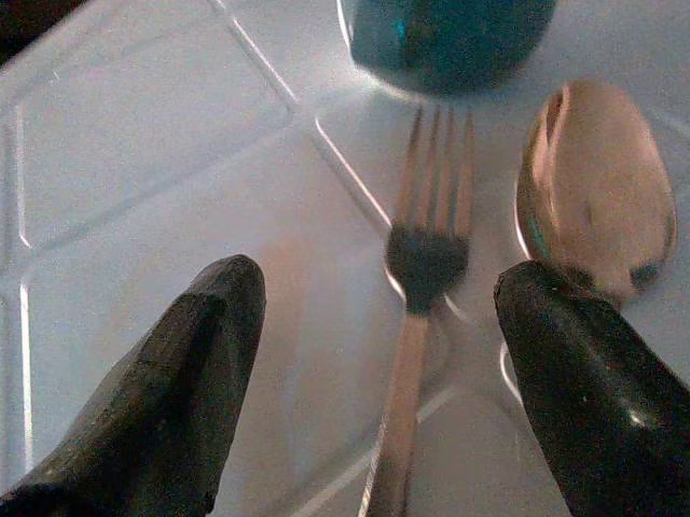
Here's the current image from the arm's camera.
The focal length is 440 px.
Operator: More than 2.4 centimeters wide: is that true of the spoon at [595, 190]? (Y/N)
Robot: Y.
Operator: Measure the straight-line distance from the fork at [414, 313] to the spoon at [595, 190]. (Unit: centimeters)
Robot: About 5 centimeters.
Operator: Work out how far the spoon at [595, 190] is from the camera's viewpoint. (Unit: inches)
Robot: About 4 inches.
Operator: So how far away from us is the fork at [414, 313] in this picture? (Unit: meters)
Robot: About 0.11 meters.
